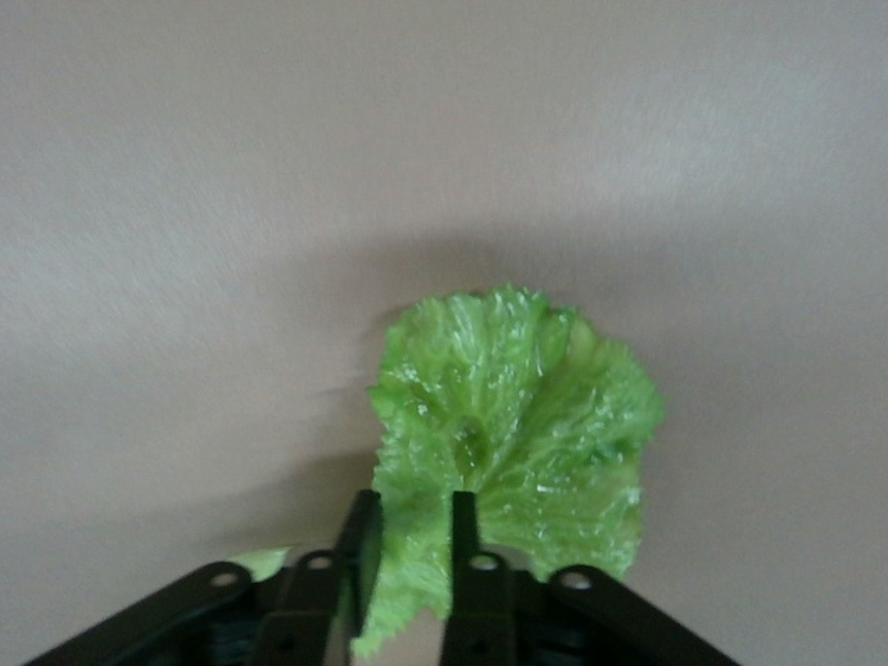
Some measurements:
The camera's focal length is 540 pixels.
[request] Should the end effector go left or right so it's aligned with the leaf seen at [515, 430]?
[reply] Right
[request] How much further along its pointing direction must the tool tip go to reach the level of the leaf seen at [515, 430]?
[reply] 0.020 metres
